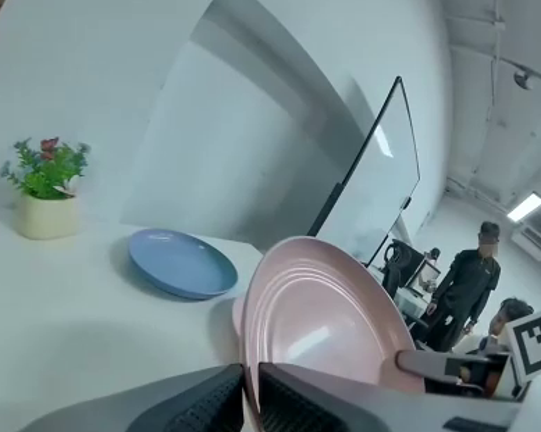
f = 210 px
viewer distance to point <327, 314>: 0.173 metres.
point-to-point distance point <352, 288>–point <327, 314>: 0.047 metres.
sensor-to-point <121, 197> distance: 0.463 metres.
